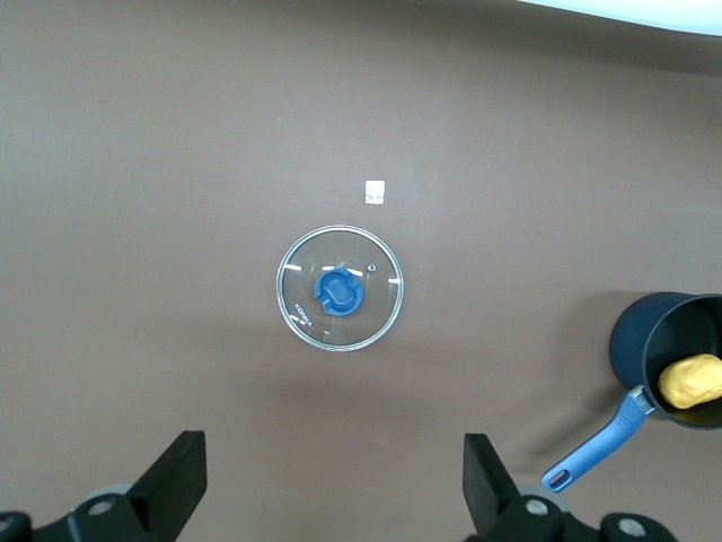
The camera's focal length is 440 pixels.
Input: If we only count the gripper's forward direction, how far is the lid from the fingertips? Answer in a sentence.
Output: In the gripper's forward direction, the gap from the tips to the lid measures 38.7 centimeters.
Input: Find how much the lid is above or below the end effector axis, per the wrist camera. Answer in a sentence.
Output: In the gripper's frame, the lid sits relative to its pointing line, up or down, at 1.1 centimeters up.
